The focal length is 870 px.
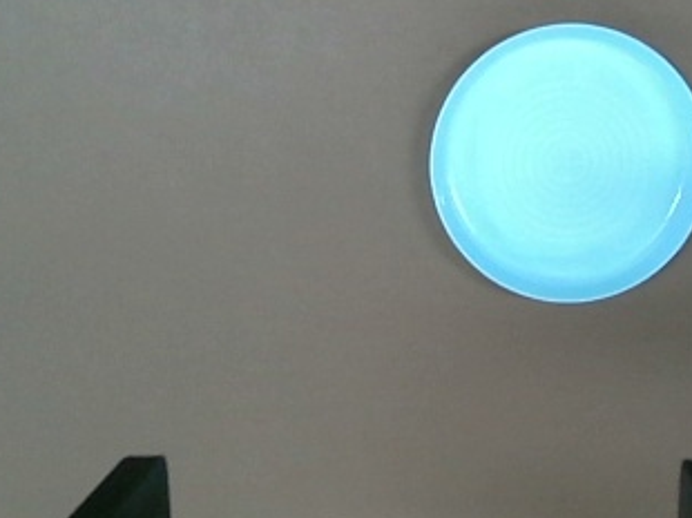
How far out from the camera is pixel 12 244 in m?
0.64

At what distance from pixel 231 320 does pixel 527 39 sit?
11.12 inches

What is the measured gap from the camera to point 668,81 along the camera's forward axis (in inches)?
21.32

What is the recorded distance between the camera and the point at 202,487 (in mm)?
657

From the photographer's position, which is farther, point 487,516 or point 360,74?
point 487,516

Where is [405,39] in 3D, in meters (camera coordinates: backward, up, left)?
(-0.575, 0.148, -0.040)

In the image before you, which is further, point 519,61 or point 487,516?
point 487,516

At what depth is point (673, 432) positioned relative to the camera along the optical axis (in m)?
0.60

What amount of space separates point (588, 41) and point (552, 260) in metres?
0.15

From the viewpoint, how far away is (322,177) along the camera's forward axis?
0.60 metres

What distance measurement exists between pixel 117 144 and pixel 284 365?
191mm

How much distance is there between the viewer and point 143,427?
65.4 cm

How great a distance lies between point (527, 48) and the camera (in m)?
0.55

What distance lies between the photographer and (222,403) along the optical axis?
0.64 metres

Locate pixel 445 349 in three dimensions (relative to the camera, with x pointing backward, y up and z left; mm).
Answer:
(-613, -63, -71)

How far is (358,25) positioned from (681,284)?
286 mm

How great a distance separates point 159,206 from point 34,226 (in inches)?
3.48

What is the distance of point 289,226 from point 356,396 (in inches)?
5.09

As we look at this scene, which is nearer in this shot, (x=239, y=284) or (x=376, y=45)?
(x=376, y=45)

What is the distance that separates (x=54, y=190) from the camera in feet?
2.06

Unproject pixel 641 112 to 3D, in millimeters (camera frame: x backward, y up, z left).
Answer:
(-554, 98, -198)
